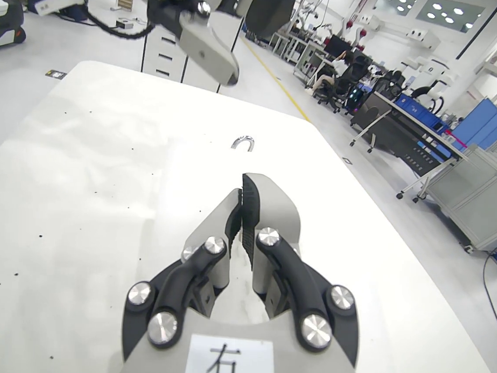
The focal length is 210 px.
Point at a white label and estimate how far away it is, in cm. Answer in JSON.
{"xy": [220, 363], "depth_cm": 5.0}
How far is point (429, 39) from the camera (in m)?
4.516
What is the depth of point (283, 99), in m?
3.194
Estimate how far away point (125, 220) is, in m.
0.211
